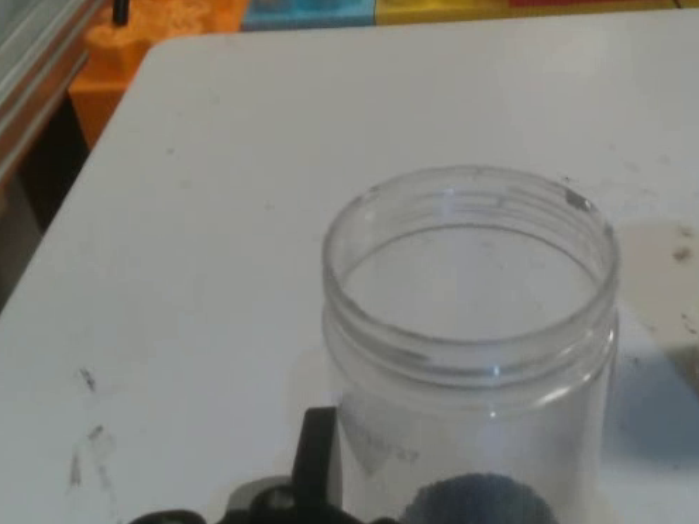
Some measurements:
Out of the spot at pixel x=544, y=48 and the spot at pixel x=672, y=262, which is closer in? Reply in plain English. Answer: The spot at pixel x=672, y=262 is in front.
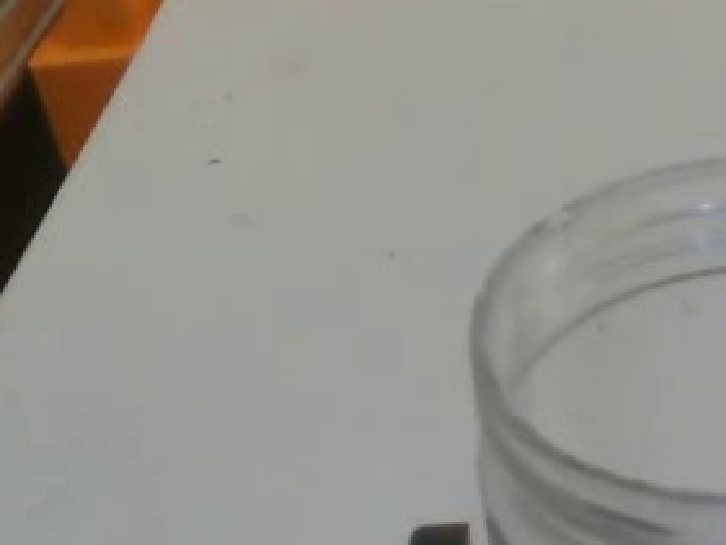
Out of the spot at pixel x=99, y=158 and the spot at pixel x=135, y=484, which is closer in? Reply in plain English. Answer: The spot at pixel x=135, y=484 is in front.
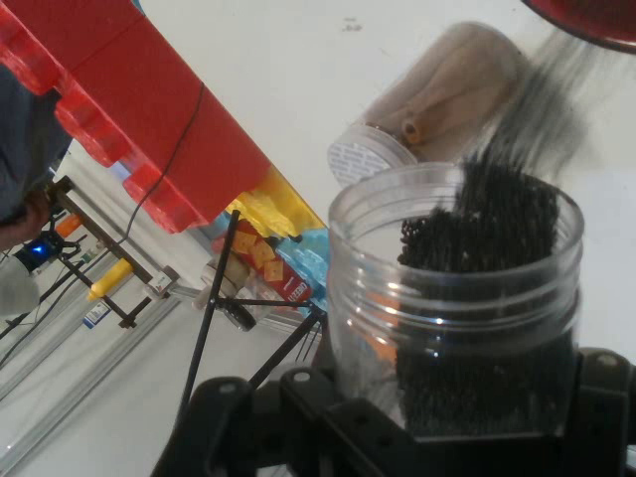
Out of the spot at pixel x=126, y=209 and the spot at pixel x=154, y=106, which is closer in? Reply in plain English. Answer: The spot at pixel x=154, y=106 is in front.
